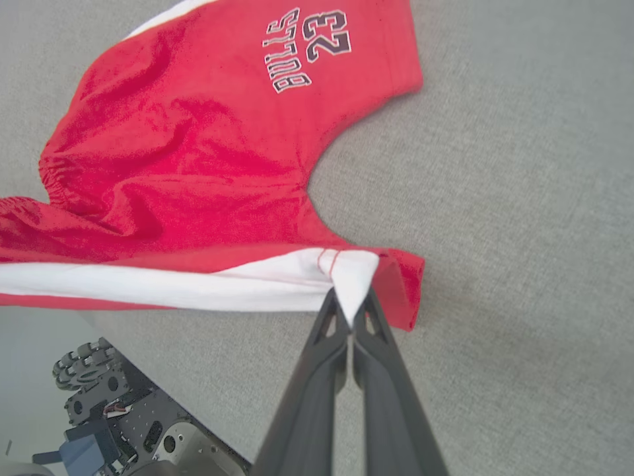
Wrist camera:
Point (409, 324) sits 17.4 centimetres from the camera.
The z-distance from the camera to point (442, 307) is 17.1 centimetres.
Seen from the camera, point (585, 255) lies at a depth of 14.9 centimetres.
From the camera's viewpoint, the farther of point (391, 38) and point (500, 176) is point (391, 38).
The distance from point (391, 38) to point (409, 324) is 17.7 centimetres.
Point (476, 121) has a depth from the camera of 18.5 centimetres.
